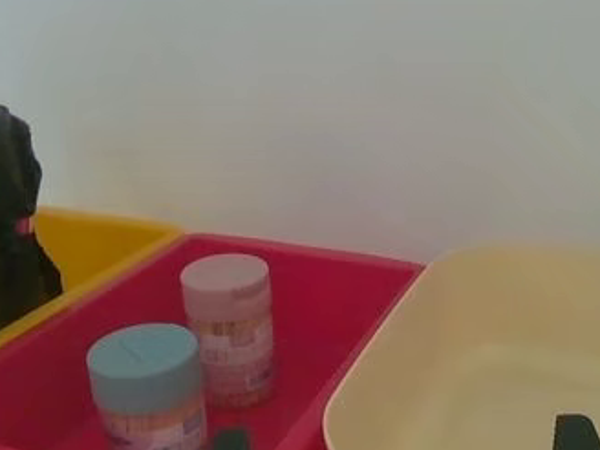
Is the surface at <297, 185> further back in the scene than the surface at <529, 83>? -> yes
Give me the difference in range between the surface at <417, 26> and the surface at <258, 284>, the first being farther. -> 7.6 centimeters
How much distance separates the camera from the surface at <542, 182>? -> 47.5 centimeters
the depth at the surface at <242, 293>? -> 39.6 centimeters
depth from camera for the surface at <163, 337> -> 34.3 centimeters
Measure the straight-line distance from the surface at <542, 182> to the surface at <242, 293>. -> 22.0 centimeters
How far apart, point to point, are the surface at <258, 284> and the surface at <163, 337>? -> 7.4 centimeters
